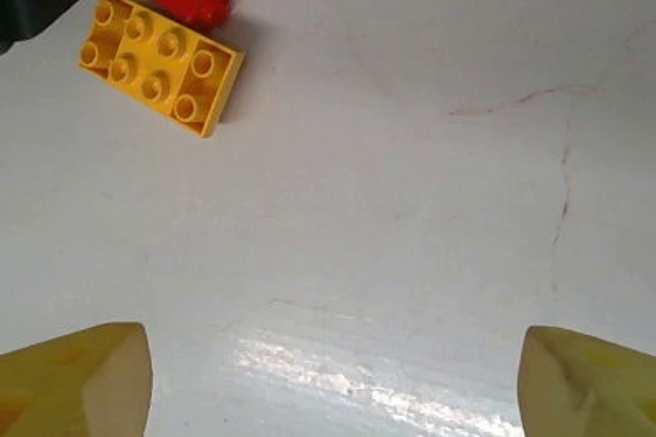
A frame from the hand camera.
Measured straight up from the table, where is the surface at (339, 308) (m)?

0.000 m

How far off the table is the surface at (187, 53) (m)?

0.019 m

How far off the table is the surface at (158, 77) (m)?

0.023 m

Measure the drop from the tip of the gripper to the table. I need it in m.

0.114 m

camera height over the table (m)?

0.201 m

